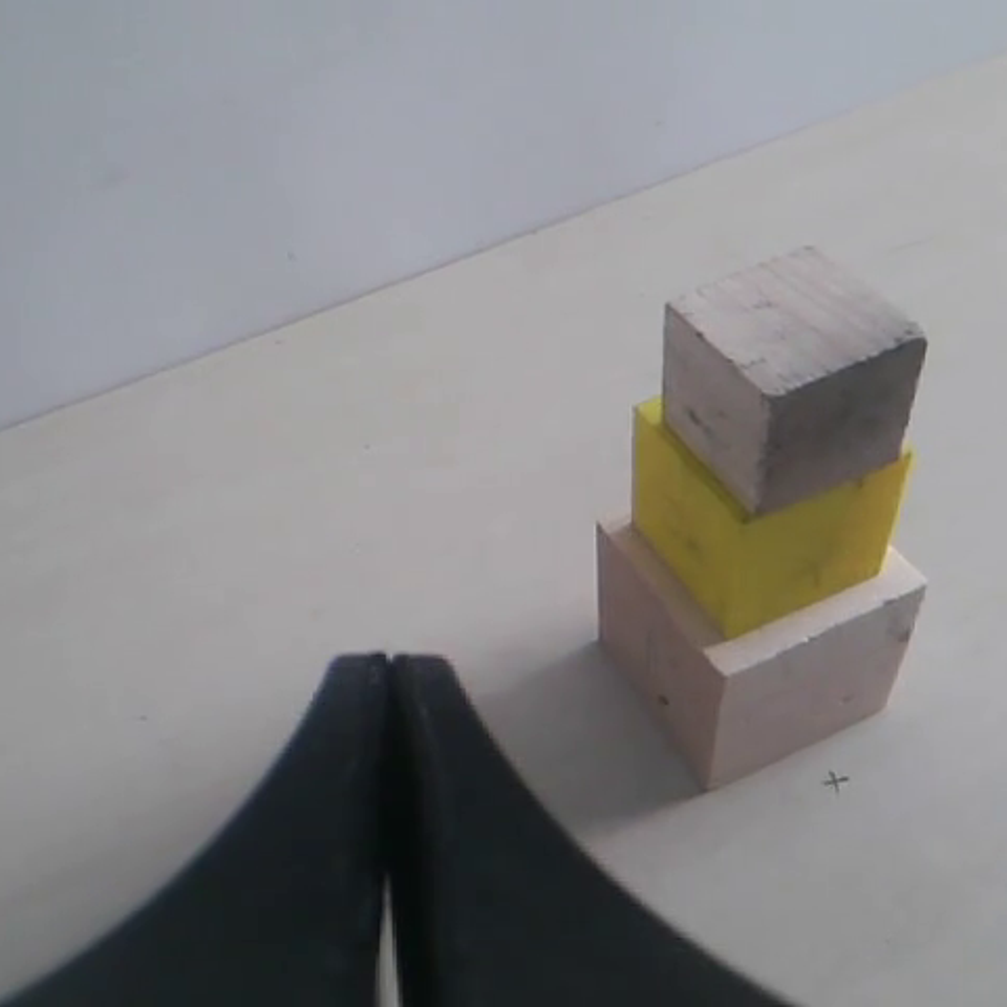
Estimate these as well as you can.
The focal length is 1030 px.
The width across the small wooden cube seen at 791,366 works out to 0.07 meters.
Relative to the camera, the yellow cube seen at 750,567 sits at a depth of 0.32 meters.
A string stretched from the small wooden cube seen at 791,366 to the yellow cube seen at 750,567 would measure 0.07 meters.
